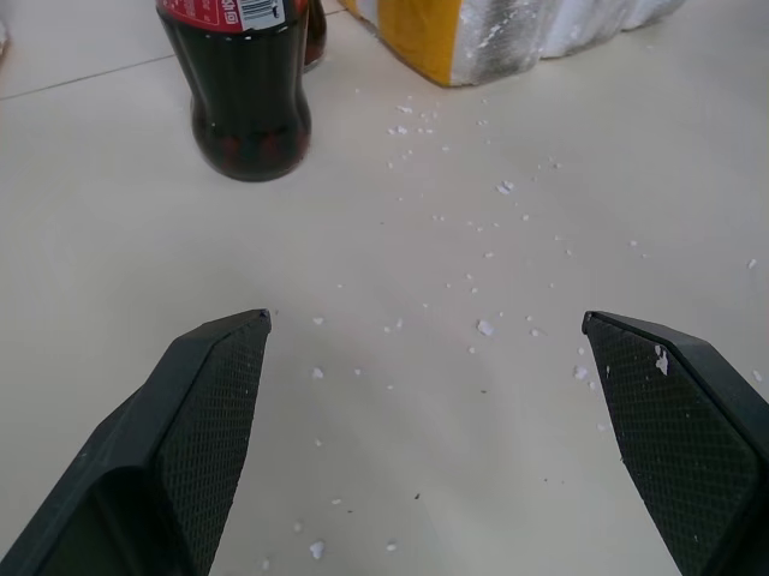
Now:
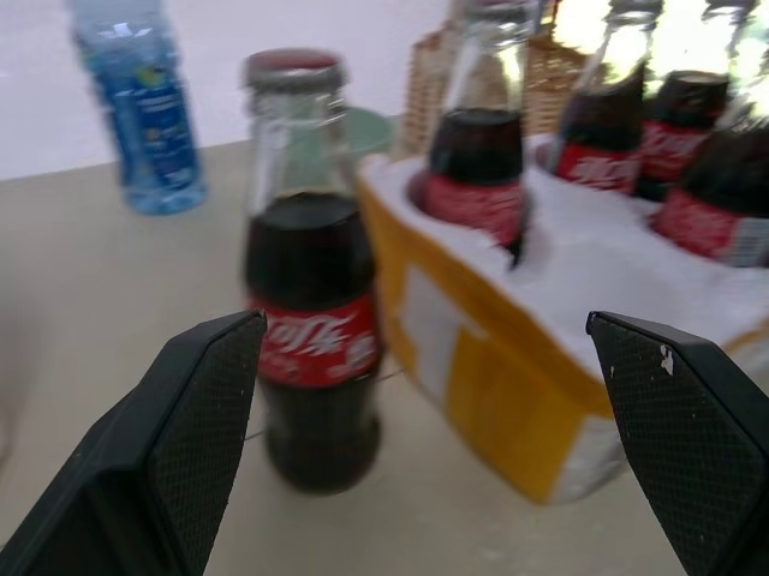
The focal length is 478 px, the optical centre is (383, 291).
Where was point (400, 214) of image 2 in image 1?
out of view
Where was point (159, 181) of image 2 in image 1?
out of view
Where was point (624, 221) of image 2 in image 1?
out of view
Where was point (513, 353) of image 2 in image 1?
out of view
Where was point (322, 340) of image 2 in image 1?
out of view
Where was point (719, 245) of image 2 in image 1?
out of view
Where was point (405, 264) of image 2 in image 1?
out of view
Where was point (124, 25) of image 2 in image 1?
out of view
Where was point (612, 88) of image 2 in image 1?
out of view
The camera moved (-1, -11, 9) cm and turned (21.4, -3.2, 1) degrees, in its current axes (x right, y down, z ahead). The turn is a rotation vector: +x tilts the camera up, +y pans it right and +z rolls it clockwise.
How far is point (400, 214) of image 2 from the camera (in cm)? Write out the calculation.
Same point in image 1: out of view, so can't triangulate
Estimated depth ≈ 21.6 cm
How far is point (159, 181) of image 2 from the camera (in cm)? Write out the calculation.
Same point in image 1: out of view, so can't triangulate
Estimated depth ≈ 40.3 cm
